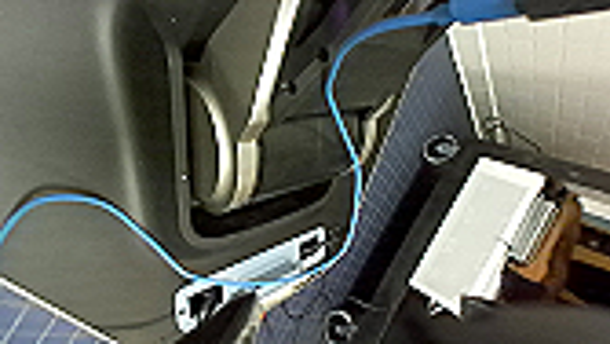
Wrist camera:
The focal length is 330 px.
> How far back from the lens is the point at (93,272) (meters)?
That's 0.270 meters.
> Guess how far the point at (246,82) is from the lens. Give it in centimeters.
It's 22.6 centimeters away.
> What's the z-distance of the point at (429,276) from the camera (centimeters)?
It's roughly 114.0 centimeters from the lens.
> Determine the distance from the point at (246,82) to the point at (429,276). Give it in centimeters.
Somewhere around 111.6 centimeters.
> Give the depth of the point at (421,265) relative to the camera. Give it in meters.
It's 1.169 meters away.
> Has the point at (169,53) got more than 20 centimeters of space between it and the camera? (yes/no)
Yes
